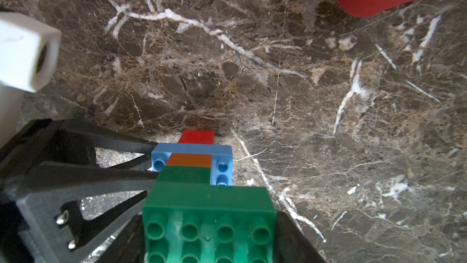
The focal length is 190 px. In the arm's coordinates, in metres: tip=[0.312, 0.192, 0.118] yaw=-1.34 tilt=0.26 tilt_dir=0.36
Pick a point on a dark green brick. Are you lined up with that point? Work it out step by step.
Dark green brick: pixel (209, 205)
Where the gripper would land: (211, 223)
Error right in the image ≈ -0.001 m
Error up in the image ≈ 0.013 m
Image right, in the arm's axes = (cos(yaw), sin(yaw)) = (cos(-1.34), sin(-1.34)) = (0.229, -0.973)
Image up, in the arm's axes = (-sin(yaw), cos(yaw)) = (0.973, 0.229)
Move = error right × image right + error up × image up = -0.001 × (0.229, -0.973) + 0.013 × (0.973, 0.229) = (0.012, 0.004) m
Target = tip + move = (0.312, 0.192) + (0.012, 0.004) = (0.324, 0.196) m
Length of the move = √(0.012² + 0.004²) = 0.013 m
Lined up (within 0.02 m)? 0.013 < 0.02, so yes
